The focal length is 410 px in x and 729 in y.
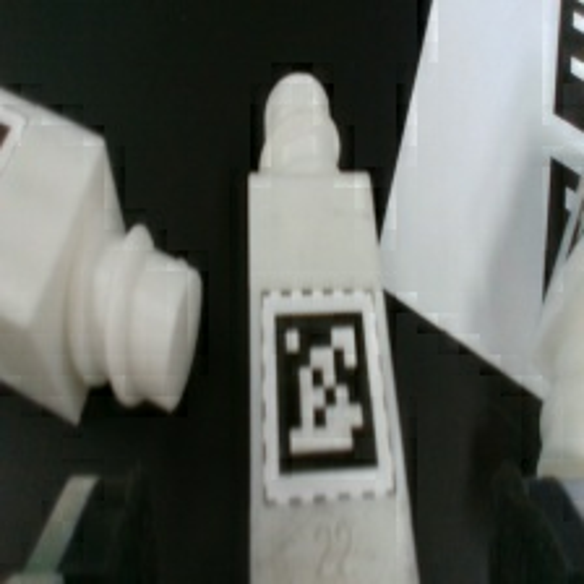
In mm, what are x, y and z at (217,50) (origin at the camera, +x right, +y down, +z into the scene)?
(-30, -50, 155)

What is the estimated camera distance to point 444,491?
11.2 centimetres

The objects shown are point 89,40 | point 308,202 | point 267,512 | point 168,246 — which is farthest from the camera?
point 89,40

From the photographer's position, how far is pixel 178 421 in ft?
0.36

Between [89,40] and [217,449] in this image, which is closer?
[217,449]

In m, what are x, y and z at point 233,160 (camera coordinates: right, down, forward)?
(-0.021, -0.024, 0.140)

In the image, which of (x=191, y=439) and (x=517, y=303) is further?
(x=517, y=303)

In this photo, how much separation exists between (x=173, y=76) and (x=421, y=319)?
9.8 cm

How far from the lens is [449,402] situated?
12.0 centimetres

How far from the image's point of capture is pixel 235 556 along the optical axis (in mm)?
102

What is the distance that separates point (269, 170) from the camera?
4.39 inches

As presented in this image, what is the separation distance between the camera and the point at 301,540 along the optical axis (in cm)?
7.4

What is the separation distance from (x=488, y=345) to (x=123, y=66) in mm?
134

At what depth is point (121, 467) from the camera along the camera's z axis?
0.11m

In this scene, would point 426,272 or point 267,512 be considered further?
point 426,272

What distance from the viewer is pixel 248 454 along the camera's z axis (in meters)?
0.11

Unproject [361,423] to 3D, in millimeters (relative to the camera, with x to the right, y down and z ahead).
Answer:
(13, 15, 83)

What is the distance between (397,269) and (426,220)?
0.054ft

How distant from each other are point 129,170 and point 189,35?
0.04 metres

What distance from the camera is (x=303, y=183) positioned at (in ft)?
0.33

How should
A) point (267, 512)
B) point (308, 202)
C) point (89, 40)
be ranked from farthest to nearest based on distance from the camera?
1. point (89, 40)
2. point (308, 202)
3. point (267, 512)

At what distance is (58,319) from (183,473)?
1.43 inches

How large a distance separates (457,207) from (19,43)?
158mm
